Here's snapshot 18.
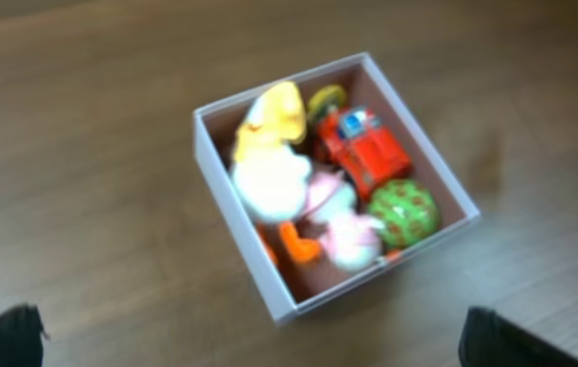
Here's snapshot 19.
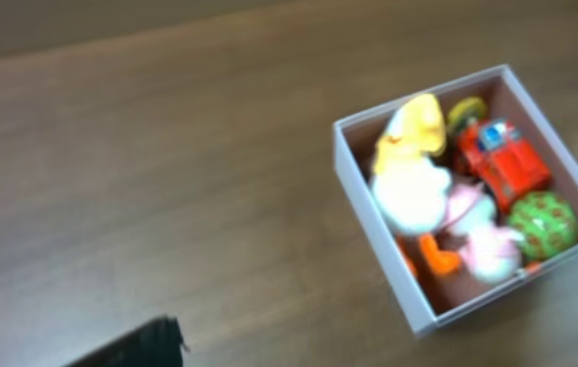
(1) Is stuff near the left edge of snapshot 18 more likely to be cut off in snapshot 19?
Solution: no
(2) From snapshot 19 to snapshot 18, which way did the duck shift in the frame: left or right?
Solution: left
